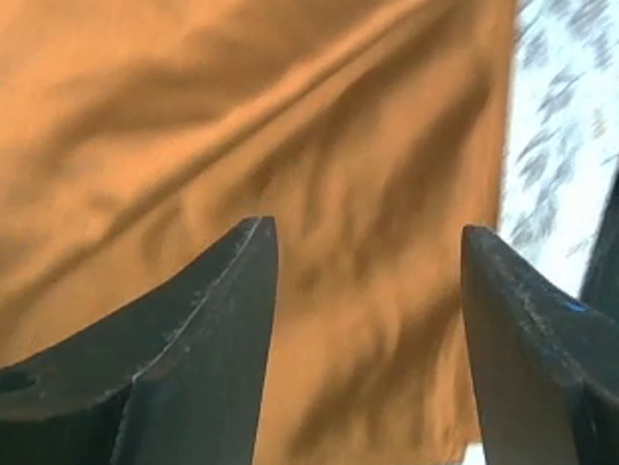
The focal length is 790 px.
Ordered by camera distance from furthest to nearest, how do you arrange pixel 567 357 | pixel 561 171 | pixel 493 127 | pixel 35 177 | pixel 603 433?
1. pixel 561 171
2. pixel 493 127
3. pixel 35 177
4. pixel 567 357
5. pixel 603 433

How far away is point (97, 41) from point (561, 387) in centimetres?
19.9

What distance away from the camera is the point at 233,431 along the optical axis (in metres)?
0.107

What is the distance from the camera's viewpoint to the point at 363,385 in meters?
0.291

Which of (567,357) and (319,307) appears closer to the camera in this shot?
(567,357)

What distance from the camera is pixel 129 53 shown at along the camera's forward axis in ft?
0.793

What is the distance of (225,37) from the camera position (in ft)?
0.847

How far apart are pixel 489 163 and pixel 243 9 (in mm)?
126

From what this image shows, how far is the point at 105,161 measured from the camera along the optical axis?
239mm

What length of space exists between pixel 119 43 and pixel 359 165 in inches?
3.82

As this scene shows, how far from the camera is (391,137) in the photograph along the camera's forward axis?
297 mm

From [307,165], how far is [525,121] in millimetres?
120

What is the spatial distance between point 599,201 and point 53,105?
0.257 m

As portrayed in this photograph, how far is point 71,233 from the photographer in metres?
0.235

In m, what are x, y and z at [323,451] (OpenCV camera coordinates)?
(0.006, 0.075, 0.283)

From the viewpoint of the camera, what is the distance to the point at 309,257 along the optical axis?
279 mm

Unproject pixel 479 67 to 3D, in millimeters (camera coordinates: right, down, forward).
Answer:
(72, -69, 320)

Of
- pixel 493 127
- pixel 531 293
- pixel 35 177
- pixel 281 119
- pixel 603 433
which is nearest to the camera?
pixel 603 433

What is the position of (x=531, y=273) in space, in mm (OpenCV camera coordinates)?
(33, 6, 114)

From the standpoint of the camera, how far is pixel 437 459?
1.019 ft

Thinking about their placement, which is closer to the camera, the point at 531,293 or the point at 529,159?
the point at 531,293

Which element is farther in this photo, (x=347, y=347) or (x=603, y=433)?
(x=347, y=347)

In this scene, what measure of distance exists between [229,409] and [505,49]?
0.265 meters
